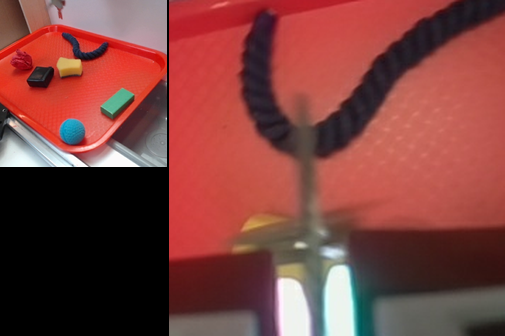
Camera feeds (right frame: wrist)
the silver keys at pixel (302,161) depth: 26 centimetres.
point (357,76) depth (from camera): 26 centimetres.
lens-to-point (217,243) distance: 27 centimetres.
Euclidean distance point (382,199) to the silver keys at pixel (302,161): 5 centimetres.
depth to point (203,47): 27 centimetres.
